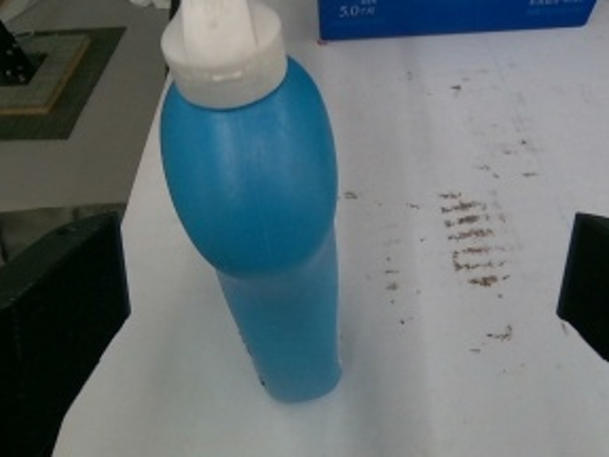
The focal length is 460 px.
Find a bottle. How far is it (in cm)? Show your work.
Location: (246, 128)
Endpoints: (168, 185), (335, 182)
Span in pixels = √((335 - 168)² + (185 - 182)²) = 167 px
Physical span ≈ 4.8 cm
Distance = focal length × physical span / span in pixels = 460 × 4.8 / 167 = 13.2 cm
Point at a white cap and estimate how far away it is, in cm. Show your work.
Location: (220, 43)
Endpoints: (166, 54), (278, 17)
Span in pixels = √((278 - 166)² + (54 - 17)²) = 118 px
Physical span ≈ 3.1 cm
Distance = focal length × physical span / span in pixels = 460 × 3.1 / 118 = 12.1 cm
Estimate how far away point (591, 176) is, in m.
0.312
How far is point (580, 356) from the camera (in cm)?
24.1
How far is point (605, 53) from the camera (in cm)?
39.0
